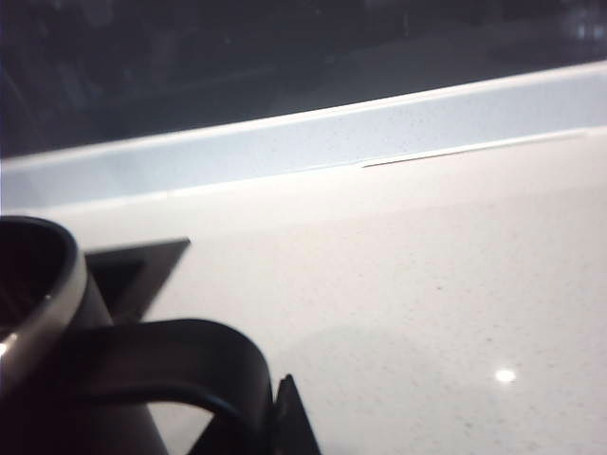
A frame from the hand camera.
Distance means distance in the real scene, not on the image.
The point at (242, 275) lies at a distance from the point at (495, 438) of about 0.172 m.
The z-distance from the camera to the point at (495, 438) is 0.155 m.
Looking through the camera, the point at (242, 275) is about 0.280 m away.
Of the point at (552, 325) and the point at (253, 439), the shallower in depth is the point at (253, 439).
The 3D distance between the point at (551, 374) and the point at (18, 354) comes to 0.183 m.
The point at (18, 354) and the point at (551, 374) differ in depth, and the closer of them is the point at (18, 354).
